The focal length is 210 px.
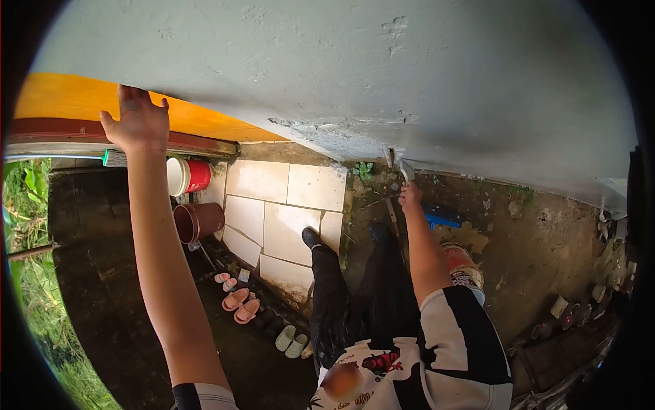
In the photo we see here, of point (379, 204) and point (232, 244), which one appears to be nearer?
point (379, 204)

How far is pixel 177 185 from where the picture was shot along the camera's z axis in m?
1.312

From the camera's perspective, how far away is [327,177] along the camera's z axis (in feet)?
4.605

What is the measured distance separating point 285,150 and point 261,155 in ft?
0.734

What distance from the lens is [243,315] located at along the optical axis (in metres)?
1.345

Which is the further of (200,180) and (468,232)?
(200,180)

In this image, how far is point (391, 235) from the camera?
4.193 ft

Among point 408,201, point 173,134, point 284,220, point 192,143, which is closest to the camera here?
point 408,201

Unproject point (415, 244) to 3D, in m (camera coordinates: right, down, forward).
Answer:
(0.229, 0.115, 0.498)

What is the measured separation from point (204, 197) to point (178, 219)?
502mm

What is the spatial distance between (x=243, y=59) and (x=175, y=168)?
1.587 meters

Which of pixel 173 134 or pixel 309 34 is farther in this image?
pixel 173 134

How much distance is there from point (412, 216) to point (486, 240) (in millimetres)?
1118

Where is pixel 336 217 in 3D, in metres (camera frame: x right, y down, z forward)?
(0.069, 0.119, 1.411)

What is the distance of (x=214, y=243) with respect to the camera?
170.8 centimetres

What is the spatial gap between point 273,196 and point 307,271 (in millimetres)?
633

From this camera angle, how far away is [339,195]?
4.585ft

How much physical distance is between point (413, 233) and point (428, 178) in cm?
86.3

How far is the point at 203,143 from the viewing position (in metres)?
1.185

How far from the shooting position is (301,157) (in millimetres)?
1449

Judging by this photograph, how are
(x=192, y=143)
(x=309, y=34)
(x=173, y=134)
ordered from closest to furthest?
(x=309, y=34) → (x=173, y=134) → (x=192, y=143)

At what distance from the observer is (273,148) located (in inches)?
58.57

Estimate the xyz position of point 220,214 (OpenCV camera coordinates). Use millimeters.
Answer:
(-905, 131, 1637)
